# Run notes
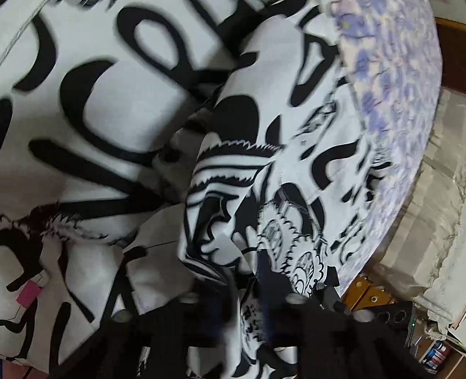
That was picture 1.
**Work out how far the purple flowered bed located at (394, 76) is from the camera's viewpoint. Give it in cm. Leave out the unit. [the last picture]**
30.8

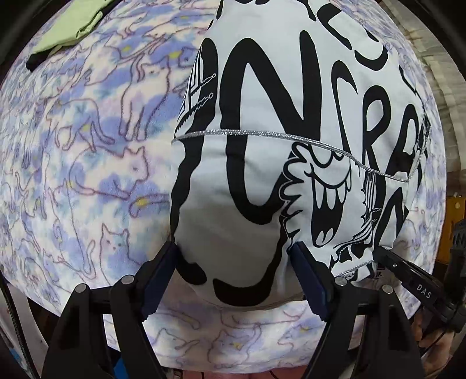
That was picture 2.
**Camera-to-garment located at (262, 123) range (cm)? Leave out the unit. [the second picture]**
8.7

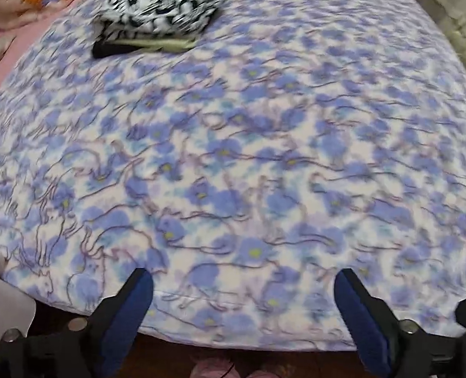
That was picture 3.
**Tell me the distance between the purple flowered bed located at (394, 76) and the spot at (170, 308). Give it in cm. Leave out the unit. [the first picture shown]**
49.6

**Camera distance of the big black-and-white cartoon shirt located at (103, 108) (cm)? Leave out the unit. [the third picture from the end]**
11.0

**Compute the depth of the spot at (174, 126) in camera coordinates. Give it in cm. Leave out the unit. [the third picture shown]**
37.9

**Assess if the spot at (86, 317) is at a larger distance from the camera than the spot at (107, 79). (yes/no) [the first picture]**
yes

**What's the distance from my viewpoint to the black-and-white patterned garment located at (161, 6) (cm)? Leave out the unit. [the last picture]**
48.8

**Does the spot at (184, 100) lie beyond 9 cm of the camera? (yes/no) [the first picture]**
yes

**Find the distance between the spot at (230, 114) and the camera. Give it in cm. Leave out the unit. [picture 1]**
10.2

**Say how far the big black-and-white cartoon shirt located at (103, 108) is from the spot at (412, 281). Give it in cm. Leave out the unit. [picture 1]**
134.6

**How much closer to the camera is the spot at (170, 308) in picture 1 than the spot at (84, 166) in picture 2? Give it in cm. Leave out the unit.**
8.9

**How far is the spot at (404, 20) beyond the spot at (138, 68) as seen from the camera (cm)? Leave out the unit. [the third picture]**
14.5

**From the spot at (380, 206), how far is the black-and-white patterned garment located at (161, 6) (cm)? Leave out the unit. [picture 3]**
61.4

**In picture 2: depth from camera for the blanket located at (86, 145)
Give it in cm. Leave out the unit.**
16.1

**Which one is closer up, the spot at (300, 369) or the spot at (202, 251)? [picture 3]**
spot at (202, 251)

